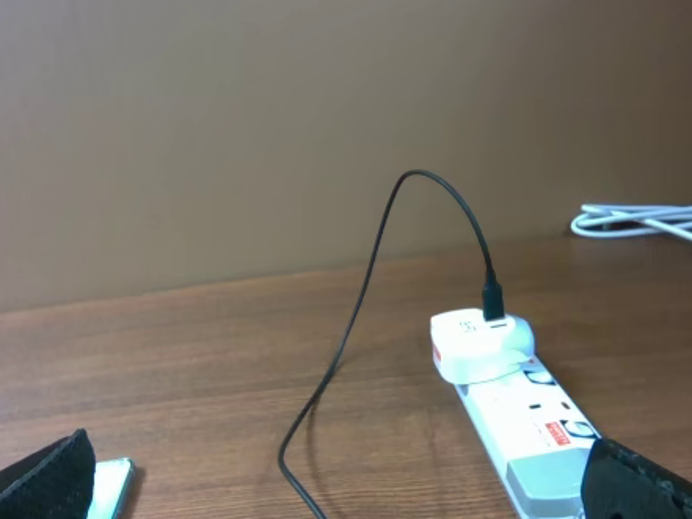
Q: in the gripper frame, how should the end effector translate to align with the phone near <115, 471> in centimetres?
left by 15.9 centimetres and down by 20.3 centimetres
